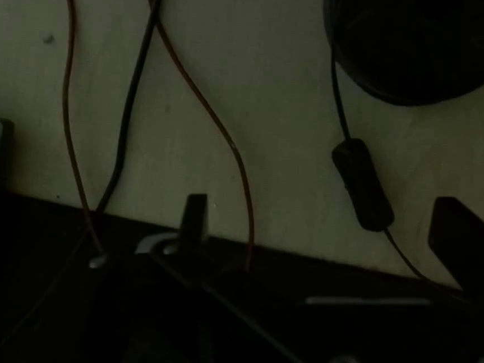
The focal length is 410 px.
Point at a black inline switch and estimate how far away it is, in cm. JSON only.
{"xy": [351, 154], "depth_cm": 24.7}
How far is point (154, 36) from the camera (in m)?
0.251
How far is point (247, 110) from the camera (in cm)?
25.8
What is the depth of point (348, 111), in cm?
26.1
